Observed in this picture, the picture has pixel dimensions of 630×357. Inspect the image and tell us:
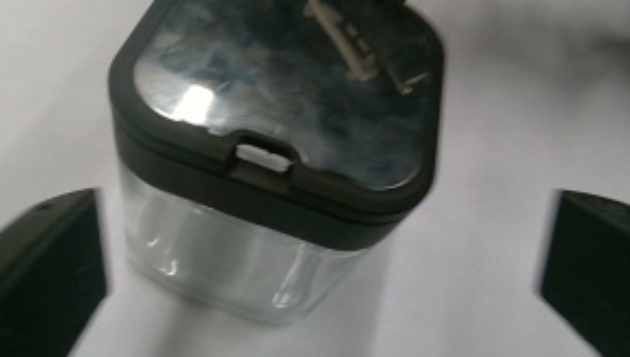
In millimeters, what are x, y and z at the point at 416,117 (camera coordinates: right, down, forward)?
(23, -14, 112)

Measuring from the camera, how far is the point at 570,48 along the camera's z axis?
1.054ft

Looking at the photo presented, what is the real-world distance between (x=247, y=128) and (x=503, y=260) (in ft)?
0.49

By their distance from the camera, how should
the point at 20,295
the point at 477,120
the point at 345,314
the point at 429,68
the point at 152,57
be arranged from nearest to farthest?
the point at 20,295
the point at 152,57
the point at 429,68
the point at 345,314
the point at 477,120

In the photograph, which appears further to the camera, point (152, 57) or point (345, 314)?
point (345, 314)

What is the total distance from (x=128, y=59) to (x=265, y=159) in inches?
1.46

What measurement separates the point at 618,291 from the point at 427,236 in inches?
4.83

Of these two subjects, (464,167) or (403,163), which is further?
(464,167)

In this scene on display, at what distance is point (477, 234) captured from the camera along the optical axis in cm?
20.9

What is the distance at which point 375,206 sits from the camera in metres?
0.10

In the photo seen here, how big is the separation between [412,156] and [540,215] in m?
0.15

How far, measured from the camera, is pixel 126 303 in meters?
0.15

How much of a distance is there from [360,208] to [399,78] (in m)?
0.04

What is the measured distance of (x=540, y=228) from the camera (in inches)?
8.71

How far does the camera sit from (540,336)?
0.615ft

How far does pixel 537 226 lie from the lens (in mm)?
222

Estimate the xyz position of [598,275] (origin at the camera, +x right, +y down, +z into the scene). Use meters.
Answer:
(0.047, 0.016, 0.082)

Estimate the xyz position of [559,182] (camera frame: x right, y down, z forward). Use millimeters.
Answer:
(121, 2, 243)

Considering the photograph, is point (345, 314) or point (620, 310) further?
point (345, 314)

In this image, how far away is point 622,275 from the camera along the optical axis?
0.08 meters

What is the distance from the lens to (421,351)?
17.0 cm

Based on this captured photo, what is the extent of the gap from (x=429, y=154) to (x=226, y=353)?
93 mm

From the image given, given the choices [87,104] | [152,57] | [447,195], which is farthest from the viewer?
[447,195]
